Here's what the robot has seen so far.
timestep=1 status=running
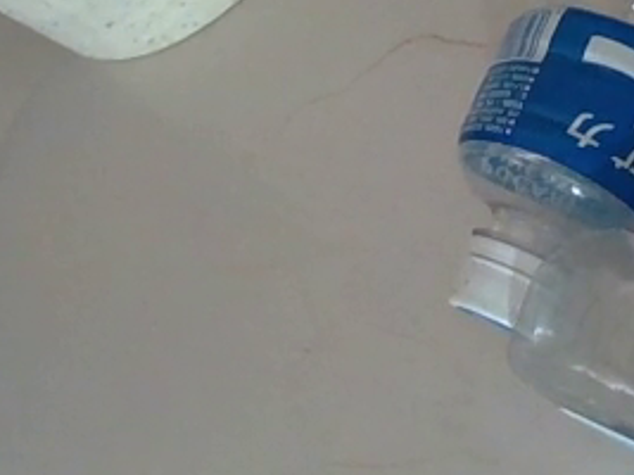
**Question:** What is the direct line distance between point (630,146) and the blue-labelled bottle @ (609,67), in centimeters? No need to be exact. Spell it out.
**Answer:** Two centimetres.

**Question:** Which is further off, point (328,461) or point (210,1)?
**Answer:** Point (210,1).

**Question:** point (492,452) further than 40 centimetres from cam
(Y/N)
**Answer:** N.

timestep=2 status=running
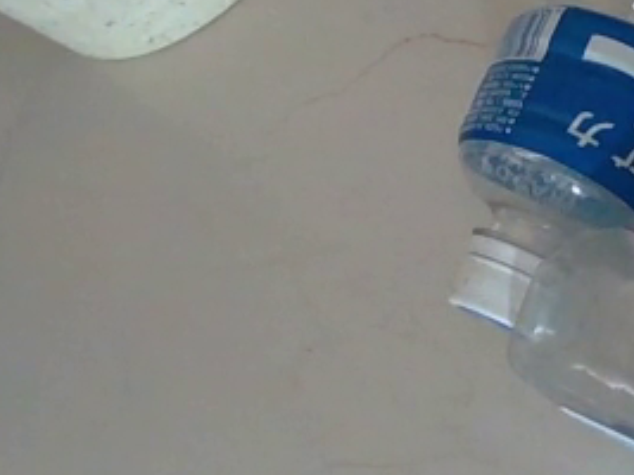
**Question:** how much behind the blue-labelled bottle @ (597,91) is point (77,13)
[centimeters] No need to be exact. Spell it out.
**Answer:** Twenty centimetres.

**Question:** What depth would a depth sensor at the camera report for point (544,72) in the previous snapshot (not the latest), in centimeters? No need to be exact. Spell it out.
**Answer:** Twenty-five centimetres.

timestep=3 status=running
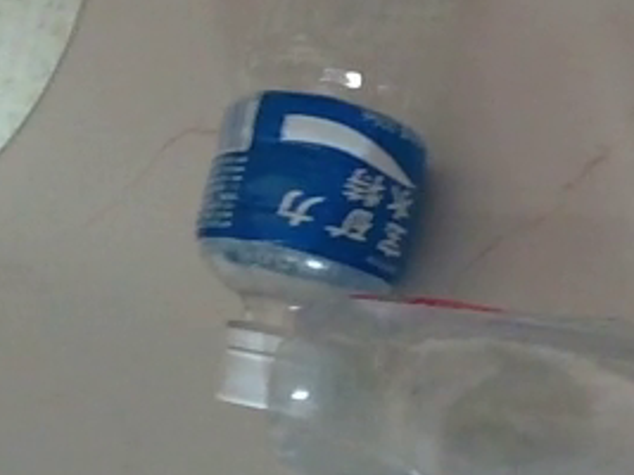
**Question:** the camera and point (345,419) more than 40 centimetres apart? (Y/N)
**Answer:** N.

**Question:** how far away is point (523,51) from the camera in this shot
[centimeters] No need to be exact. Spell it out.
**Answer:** Thirty centimetres.

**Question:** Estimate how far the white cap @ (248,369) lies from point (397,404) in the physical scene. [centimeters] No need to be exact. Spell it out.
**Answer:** Six centimetres.

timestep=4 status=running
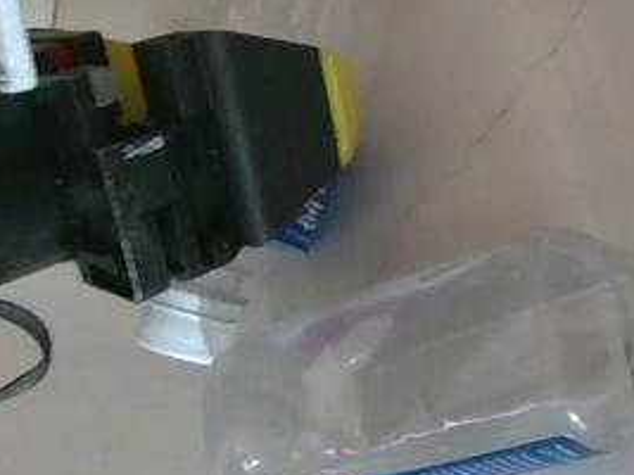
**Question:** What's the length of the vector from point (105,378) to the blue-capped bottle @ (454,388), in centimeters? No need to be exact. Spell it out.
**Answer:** Twenty centimetres.

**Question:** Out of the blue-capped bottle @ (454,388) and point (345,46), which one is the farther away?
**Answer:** Point (345,46).

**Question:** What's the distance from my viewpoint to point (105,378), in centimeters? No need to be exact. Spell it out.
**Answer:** Thirty-nine centimetres.

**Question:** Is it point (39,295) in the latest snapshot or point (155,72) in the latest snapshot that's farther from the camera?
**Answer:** Point (39,295) in the latest snapshot.

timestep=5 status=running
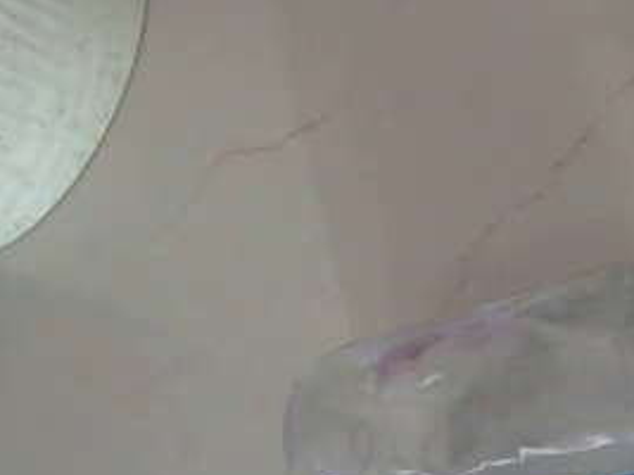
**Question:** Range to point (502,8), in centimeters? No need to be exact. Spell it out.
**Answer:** Thirty-four centimetres.

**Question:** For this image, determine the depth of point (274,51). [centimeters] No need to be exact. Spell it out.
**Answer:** Forty-three centimetres.

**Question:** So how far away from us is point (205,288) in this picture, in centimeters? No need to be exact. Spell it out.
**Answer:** Forty-one centimetres.

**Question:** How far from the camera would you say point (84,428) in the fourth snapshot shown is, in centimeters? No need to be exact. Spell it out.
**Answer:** Thirty-nine centimetres.

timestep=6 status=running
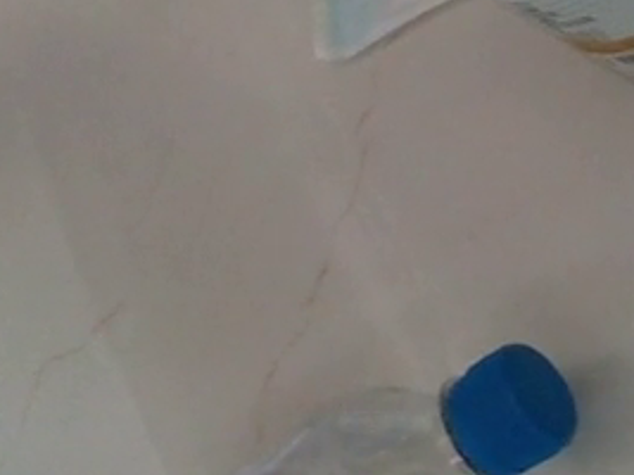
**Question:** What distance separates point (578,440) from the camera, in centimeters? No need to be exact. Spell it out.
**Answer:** Twenty-five centimetres.

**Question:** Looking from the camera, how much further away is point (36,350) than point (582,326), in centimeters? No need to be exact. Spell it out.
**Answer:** Twenty-one centimetres.

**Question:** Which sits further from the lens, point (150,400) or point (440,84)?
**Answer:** Point (150,400).

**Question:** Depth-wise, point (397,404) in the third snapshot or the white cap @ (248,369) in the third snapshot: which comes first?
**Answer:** Point (397,404) in the third snapshot.

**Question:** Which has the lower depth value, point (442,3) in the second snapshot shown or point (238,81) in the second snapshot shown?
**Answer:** Point (442,3) in the second snapshot shown.

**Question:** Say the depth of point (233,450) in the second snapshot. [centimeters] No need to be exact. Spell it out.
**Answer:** Thirty-five centimetres.

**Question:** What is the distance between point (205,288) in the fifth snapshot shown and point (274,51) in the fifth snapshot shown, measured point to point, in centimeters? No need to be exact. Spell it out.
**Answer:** Eleven centimetres.

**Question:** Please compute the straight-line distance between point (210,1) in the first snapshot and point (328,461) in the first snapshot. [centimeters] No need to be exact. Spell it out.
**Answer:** Twenty-three centimetres.

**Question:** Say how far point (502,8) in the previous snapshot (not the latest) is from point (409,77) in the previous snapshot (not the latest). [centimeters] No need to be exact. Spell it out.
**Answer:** Five centimetres.

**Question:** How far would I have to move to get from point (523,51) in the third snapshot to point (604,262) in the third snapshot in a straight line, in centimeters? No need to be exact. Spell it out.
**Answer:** Eight centimetres.

